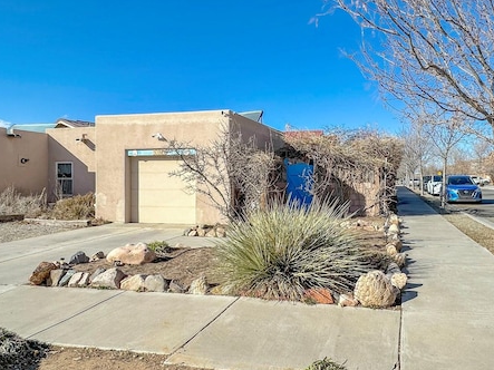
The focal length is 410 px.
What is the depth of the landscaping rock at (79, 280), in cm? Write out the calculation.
Edge pixels: (69, 280), (89, 279)
Real size ≈ 31.1 cm
Size in the image = √((89 - 69)² + (280 - 279)²) = 20 px
Distance from the camera = focal length · real size / size in the image = 410 · 31.1 / 20 = 637.5 cm
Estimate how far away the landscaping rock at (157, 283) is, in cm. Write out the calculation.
Edge pixels: (143, 283), (167, 283)
Real size ≈ 36.1 cm
Size in the image = 167 - 143 = 24 px
Distance from the camera = focal length · real size / size in the image = 410 · 36.1 / 24 = 616.7 cm
